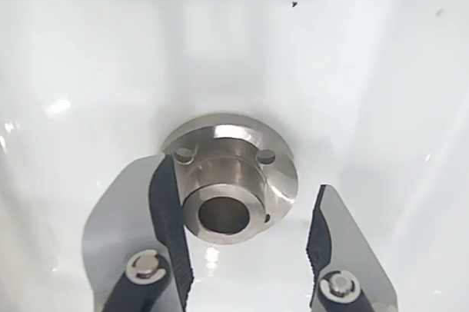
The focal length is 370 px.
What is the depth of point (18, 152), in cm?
13.9
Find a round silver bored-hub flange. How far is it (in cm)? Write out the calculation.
Position in the image: (234, 167)
Edges: (216, 113), (252, 236)
Span in pixels = sqrt((252 - 216)^2 + (236 - 113)^2) = 128 px
Physical span: about 4.6 cm
Depth = focal length * physical span / span in pixels = 370 * 4.6 / 128 = 13.3 cm
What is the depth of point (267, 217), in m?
0.14
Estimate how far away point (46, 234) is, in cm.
16.7
